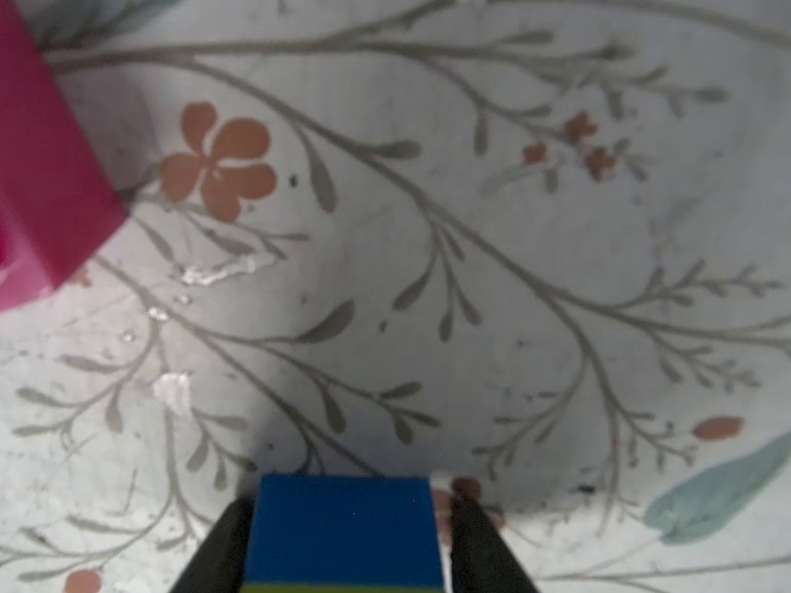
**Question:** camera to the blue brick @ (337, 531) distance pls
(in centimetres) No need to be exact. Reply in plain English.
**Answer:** Relative to the camera, the blue brick @ (337, 531) sits at a depth of 8 centimetres.

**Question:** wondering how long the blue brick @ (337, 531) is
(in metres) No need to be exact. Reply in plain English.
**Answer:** The overall length of the blue brick @ (337, 531) works out to 0.03 metres.

